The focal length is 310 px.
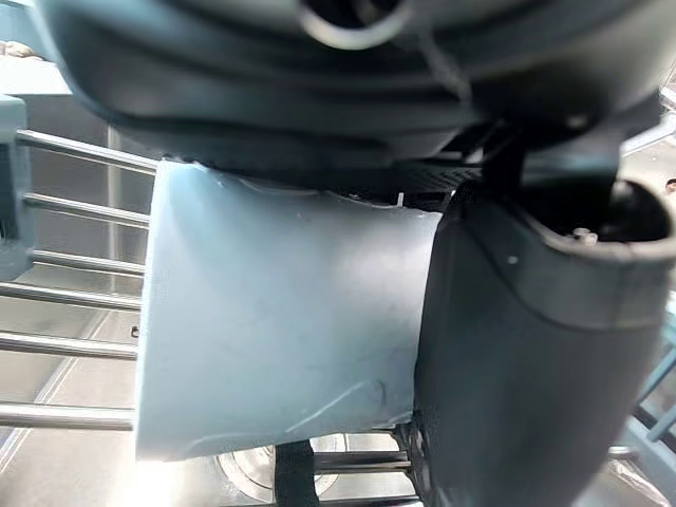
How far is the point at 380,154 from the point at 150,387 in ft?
0.212

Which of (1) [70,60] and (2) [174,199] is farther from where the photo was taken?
(2) [174,199]

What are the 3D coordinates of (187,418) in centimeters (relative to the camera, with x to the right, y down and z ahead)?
(-3.5, 3.2, 6.8)

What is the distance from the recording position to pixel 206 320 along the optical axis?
0.066 m

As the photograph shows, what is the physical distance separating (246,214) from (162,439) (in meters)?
0.052

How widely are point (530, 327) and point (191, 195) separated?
6.8cm

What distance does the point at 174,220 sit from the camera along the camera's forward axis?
6.5 cm

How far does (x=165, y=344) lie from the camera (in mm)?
65

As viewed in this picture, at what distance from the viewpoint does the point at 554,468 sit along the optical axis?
55 mm

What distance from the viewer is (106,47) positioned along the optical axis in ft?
0.127

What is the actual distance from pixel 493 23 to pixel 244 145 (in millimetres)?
40

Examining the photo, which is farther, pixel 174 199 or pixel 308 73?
pixel 174 199

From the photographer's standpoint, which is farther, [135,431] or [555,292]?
[135,431]

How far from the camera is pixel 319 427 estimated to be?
7.8 centimetres

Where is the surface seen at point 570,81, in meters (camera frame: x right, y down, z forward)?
(0.030, -0.025, 0.043)

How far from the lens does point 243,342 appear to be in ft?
0.225

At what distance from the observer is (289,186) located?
0.074 m

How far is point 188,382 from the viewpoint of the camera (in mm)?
66

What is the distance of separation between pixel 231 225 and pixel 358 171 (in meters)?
0.030

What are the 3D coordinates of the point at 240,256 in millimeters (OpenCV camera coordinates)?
(-24, -3, 69)

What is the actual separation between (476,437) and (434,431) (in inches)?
0.48
